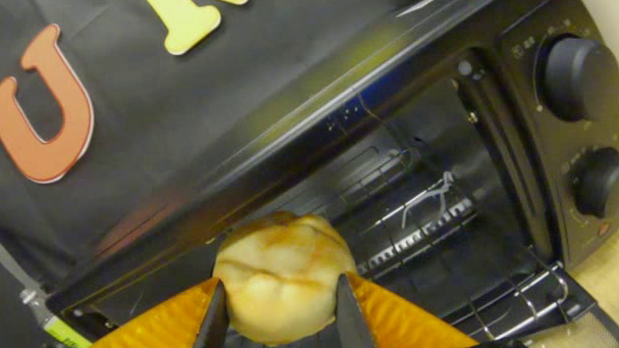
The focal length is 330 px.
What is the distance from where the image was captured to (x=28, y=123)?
49.3cm

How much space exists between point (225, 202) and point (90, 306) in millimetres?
110

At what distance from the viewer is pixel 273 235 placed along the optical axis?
0.152m

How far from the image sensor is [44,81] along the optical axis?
0.479 m

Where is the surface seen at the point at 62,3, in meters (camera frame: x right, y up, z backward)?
(-0.501, 0.400, -0.456)

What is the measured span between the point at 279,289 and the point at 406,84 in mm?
103

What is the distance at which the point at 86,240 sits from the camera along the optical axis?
0.540m

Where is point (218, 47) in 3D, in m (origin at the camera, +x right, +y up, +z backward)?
(-0.141, 0.229, -0.478)

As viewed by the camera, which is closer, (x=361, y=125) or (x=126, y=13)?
(x=361, y=125)

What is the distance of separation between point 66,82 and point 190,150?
0.304 metres

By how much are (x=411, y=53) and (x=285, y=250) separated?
4.14 inches

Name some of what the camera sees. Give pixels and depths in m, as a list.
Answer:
- black toaster oven (437, 44): 0.093 m
- pale golden bread roll (282, 279): 0.135 m

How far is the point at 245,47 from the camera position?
0.477 metres

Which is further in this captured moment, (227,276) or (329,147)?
(227,276)

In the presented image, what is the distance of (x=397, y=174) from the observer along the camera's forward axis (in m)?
0.314

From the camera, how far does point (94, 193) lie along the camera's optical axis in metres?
0.520

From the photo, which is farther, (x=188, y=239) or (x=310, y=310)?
(x=310, y=310)

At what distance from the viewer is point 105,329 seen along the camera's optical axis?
0.148 meters
